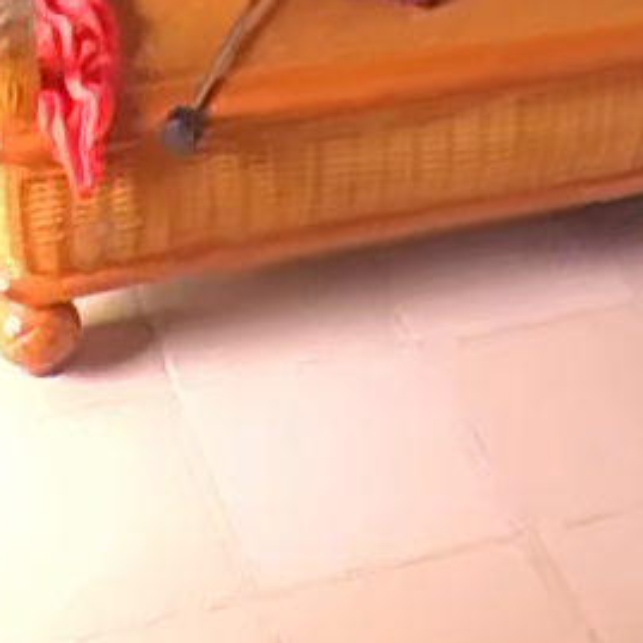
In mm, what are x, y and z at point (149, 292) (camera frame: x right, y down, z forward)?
(-188, -31, 1531)

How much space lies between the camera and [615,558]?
151.0 cm

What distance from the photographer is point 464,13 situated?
1.546 m

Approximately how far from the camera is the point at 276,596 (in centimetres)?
134.7

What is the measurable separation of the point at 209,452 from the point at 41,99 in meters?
0.607

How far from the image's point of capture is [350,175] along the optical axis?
1.485 m

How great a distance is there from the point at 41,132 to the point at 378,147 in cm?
39.7

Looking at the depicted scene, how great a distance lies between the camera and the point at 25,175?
129.3 cm

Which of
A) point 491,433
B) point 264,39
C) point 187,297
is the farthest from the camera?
point 491,433

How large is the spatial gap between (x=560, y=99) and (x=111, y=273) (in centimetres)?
49.9

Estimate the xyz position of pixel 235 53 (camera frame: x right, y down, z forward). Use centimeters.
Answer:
(-8.4, -26.0, 137.9)

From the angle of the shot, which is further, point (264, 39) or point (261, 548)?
point (261, 548)

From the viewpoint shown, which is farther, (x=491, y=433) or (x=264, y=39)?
(x=491, y=433)

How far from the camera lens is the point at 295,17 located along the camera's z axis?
1.442m

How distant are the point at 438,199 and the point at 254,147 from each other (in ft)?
0.740

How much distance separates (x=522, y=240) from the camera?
1745mm

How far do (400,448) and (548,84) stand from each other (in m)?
0.485

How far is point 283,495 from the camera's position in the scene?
1.752 metres

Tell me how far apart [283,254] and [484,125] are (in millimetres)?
257

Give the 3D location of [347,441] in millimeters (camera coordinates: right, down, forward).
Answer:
(31, 144, 1698)

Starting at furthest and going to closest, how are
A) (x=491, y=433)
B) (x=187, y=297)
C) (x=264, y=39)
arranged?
(x=491, y=433)
(x=187, y=297)
(x=264, y=39)

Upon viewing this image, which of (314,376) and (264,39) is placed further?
(314,376)

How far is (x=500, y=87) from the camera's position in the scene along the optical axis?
1493mm
